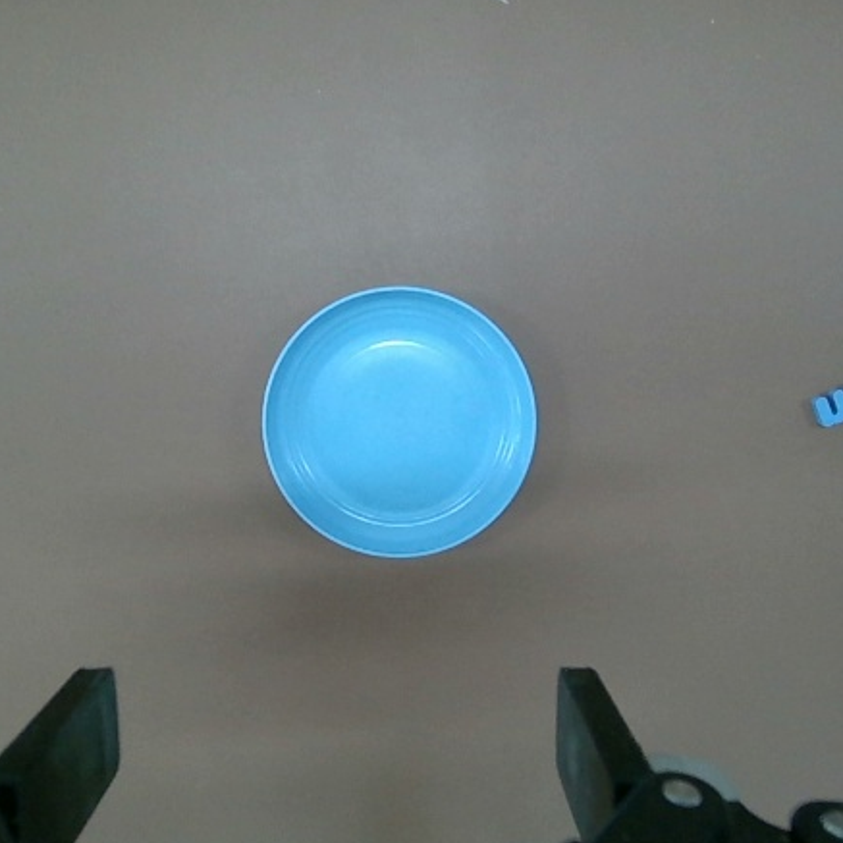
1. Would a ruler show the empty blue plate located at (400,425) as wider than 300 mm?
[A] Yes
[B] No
B
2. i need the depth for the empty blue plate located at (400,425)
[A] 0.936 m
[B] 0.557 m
B
